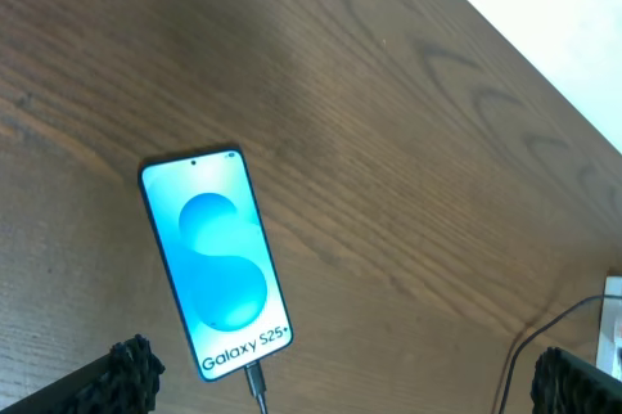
Aligning the TCP with the phone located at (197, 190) requires a shift to the left.
The forward offset of the phone from the gripper's fingertips along the approach axis is 20.5 centimetres.
